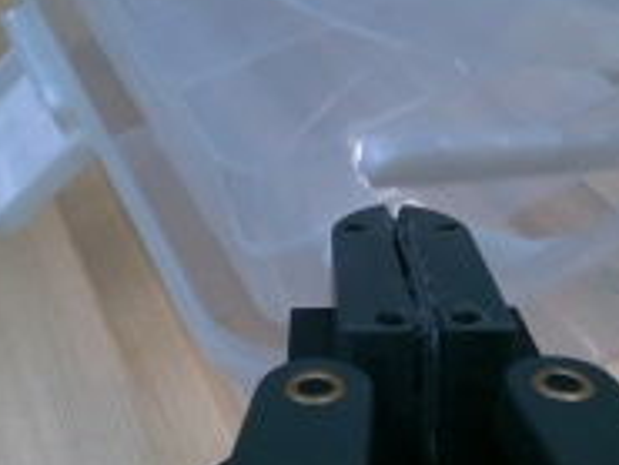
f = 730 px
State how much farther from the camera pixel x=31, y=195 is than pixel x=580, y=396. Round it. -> 7 inches.
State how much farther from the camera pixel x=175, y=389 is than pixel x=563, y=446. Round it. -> 8 inches.
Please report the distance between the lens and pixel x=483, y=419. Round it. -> 3 inches.
